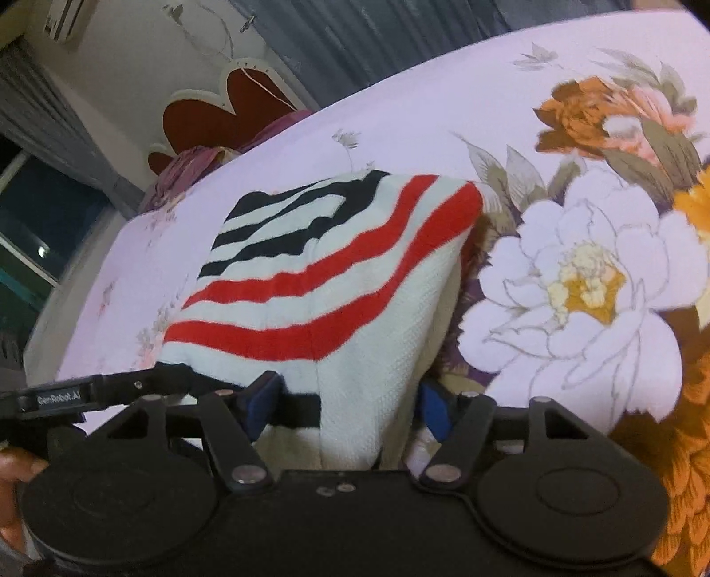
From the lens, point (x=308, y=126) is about 43.6 cm away.
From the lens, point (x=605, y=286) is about 11.4 cm away.
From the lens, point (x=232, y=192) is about 46.2 cm away.
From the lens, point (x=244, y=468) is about 5.7 cm away.
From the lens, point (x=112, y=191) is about 184.0 cm away.
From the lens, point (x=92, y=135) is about 168.6 cm away.
